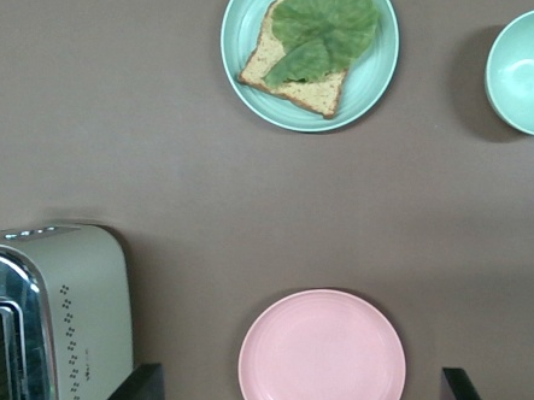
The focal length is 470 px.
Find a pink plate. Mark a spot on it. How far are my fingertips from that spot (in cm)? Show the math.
Where the fingertips would meet: at (303, 392), depth ≈ 16.4 cm
Pink plate: at (322, 369), depth ≈ 57.2 cm
Ahead = object depth - fingertip depth = 57.2 - 16.4 = 40.8 cm
Right of the fingertips ≈ -0.2 cm
Down from the fingertips ≈ 12.6 cm
Total distance = √(ahead² + right² + down²) = √(40.8² + (-0.2)² + 12.6²) = 42.7 cm
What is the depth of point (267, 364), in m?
0.57
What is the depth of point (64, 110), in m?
0.55
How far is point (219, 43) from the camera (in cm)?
54.3
